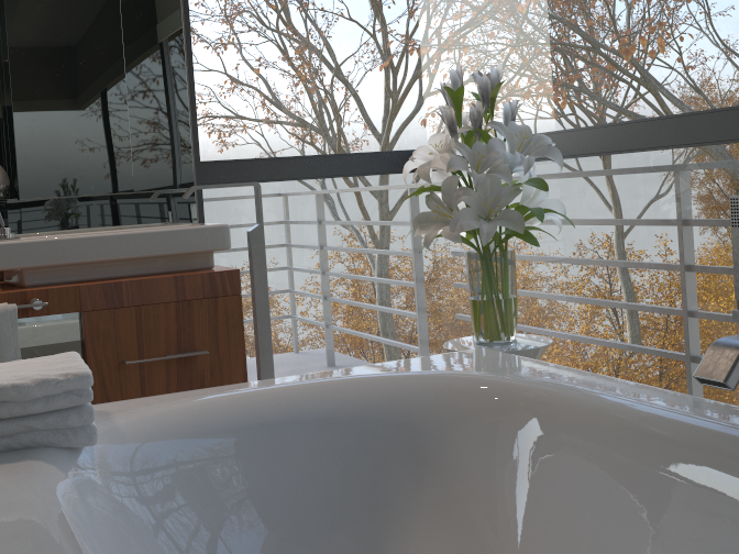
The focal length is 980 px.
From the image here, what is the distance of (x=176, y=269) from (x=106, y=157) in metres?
0.54

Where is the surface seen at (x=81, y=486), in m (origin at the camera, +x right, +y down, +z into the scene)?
(-0.52, 0.37, 1.75)

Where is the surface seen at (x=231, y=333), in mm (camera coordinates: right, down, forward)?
(-447, 182, 3154)

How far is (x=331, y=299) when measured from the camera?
944 cm

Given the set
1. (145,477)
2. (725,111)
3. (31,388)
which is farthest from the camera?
(725,111)

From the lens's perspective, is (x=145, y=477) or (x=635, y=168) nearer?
(x=145, y=477)

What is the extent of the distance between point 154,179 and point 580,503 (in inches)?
84.0

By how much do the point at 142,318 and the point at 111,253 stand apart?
0.23 m

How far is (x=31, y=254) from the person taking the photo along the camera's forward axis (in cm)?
293

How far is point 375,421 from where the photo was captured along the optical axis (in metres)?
2.20

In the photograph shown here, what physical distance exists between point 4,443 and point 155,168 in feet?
6.06

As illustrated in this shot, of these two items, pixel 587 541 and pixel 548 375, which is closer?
pixel 587 541

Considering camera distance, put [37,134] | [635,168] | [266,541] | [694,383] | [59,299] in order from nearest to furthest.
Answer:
[266,541] → [59,299] → [37,134] → [694,383] → [635,168]

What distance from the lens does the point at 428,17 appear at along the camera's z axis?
23162mm

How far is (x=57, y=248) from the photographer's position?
2.96 m

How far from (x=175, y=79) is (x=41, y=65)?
476mm

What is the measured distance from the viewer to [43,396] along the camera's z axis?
180 centimetres

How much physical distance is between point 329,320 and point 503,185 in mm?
6939

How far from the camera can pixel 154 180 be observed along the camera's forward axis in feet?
11.4

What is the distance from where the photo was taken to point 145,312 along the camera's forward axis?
9.95ft

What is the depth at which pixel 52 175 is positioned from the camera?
10.9 feet

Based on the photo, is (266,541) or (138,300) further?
(138,300)

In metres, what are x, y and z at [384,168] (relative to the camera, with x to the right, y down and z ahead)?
(0.06, -0.43, 3.89)
